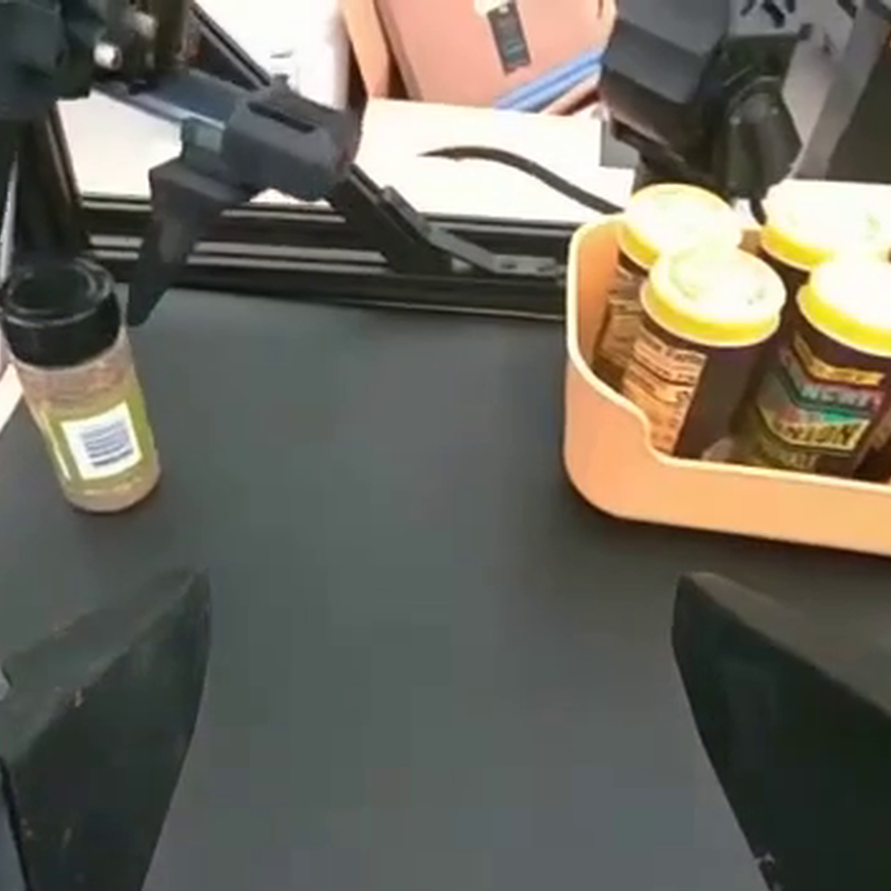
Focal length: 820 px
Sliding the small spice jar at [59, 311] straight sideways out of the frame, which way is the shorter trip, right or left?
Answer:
left
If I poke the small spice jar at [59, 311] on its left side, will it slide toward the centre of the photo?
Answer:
yes
